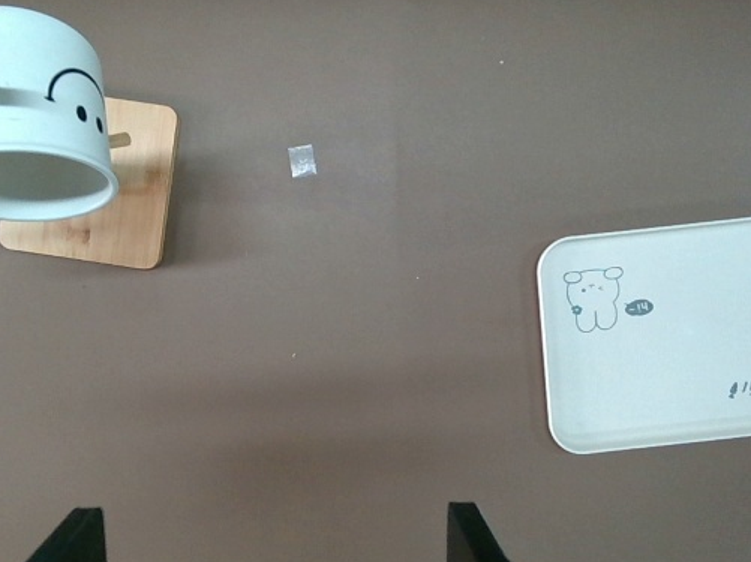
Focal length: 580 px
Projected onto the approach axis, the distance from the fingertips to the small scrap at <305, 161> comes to 42 cm.
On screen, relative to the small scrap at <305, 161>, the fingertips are lower.
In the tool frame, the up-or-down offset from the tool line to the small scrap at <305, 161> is 16 cm up.
